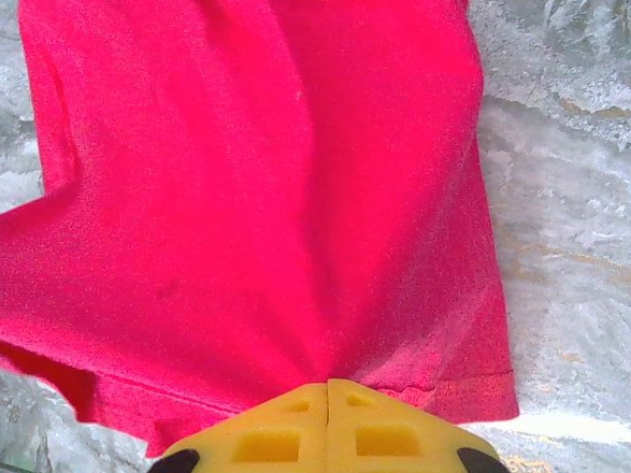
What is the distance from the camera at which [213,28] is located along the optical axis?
0.914ft

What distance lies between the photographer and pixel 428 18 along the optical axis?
8.96 inches

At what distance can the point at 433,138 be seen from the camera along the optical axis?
0.221 m

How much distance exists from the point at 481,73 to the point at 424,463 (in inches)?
8.31

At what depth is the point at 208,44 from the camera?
0.913 ft

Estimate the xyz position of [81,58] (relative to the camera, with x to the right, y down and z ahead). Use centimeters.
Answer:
(-18.3, -13.9, 33.1)

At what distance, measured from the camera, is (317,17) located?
0.249 metres

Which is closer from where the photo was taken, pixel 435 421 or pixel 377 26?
pixel 435 421

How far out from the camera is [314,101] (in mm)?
243

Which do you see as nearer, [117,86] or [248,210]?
[248,210]

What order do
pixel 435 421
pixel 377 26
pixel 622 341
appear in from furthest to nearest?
pixel 377 26, pixel 622 341, pixel 435 421

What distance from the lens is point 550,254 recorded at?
21.3cm

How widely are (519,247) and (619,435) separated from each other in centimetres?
10.4

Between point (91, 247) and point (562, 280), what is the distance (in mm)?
286

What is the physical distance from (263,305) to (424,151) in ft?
0.405

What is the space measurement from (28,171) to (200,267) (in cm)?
24.3

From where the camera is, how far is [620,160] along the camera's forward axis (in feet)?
0.655

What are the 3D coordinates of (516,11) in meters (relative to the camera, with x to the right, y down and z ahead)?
(0.105, -0.118, 0.217)

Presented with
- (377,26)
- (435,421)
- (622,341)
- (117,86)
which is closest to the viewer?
(435,421)

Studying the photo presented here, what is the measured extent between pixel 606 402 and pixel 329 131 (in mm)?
201

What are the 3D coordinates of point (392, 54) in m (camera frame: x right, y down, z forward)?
(0.043, -0.102, 0.236)

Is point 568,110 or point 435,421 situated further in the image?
point 568,110

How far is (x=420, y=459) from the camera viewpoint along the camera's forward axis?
61 millimetres
